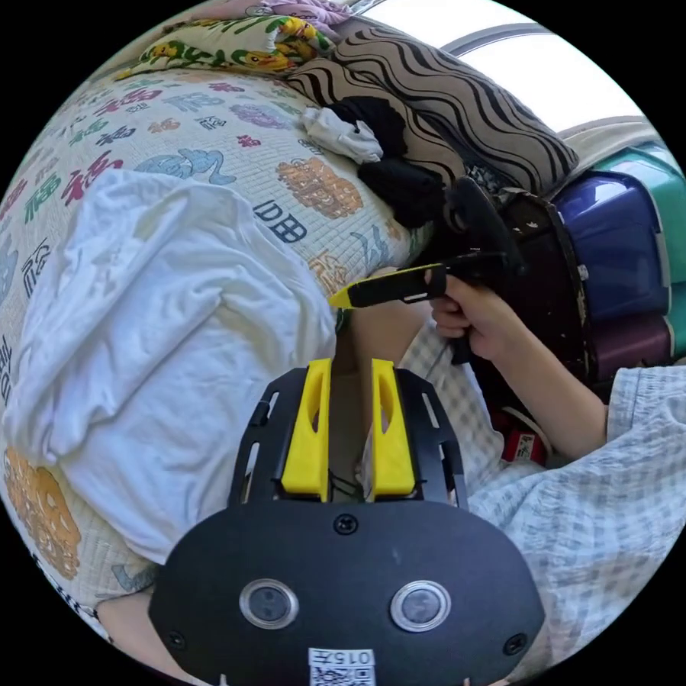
What distance is there between the spot at (512, 192) and the spot at (376, 191)?
A: 26.0 inches
B: 13.9 inches
A

What distance is there between the spot at (389, 459) and the spot at (308, 491)?
A: 1.9 inches
B: 1.2 inches
B

What distance is there between the spot at (487, 188) and the spot at (384, 496)?
A: 28.9 inches
B: 46.0 inches
B

Which is closer to the camera if you compare the spot at (376, 191) and the spot at (308, 491)?
A: the spot at (308, 491)
B: the spot at (376, 191)
A

Check which of the spot at (389, 459) and the spot at (512, 192) is farther from the camera.
A: the spot at (512, 192)
B: the spot at (389, 459)
A

